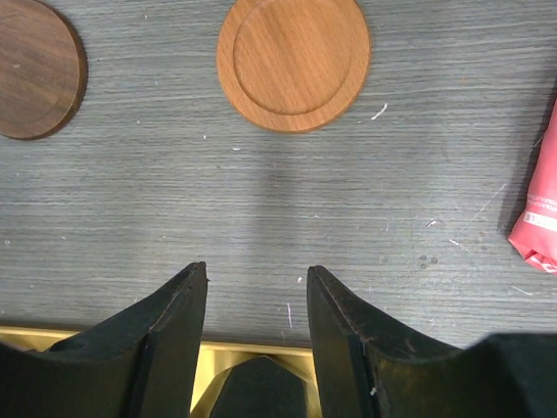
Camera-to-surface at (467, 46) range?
The surface at (467, 46) sits about 0.231m away.
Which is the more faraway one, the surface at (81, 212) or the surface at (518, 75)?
My answer is the surface at (81, 212).
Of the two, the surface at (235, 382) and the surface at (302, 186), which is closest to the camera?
Going with the surface at (235, 382).
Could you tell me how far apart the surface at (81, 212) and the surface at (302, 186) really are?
Approximately 0.150m.
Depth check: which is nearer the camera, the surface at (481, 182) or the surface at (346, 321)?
The nearer one is the surface at (346, 321).
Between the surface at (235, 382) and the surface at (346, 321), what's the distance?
Roughly 0.139m.
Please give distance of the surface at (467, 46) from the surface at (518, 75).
Estimated: 0.032m.
